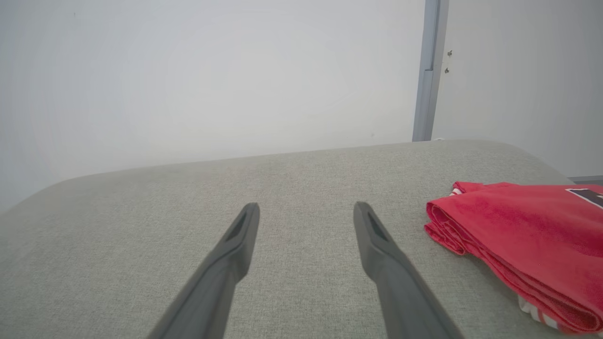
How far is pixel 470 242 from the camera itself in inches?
7.76

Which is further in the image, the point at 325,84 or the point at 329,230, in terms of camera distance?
the point at 325,84

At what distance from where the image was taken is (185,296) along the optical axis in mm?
62

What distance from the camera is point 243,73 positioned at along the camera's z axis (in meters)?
0.57

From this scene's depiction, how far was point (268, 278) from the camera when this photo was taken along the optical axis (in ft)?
0.74

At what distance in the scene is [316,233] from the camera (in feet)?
0.86

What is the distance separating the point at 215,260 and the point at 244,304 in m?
0.17

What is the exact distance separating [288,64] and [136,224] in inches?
17.82

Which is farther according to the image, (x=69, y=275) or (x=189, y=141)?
(x=189, y=141)

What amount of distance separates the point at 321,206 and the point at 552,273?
20.9 cm

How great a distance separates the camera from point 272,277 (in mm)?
225

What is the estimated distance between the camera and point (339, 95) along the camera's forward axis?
1.922 feet

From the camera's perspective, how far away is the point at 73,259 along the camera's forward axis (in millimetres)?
285

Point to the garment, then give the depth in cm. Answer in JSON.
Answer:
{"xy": [527, 235], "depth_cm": 18.0}

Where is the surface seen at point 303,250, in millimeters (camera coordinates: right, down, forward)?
(2, 87, 244)

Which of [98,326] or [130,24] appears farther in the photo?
[130,24]

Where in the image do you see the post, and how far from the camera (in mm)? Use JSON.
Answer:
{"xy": [430, 70], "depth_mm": 544}

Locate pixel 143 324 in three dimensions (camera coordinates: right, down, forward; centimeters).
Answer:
(-14.5, 14.4, 20.5)

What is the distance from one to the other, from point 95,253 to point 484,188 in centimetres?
48.6
